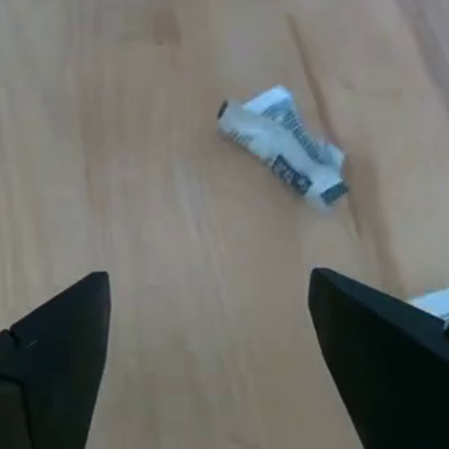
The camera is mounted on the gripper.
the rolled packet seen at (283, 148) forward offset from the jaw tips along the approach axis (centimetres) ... 6
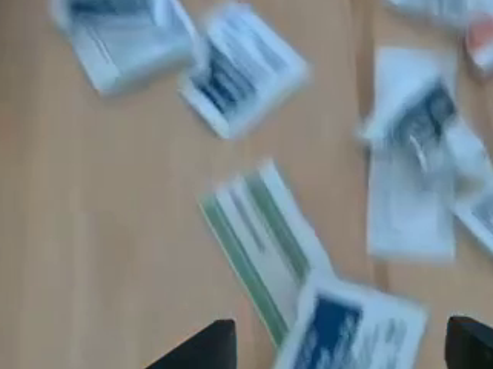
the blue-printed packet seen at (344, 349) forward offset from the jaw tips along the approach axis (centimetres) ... 6
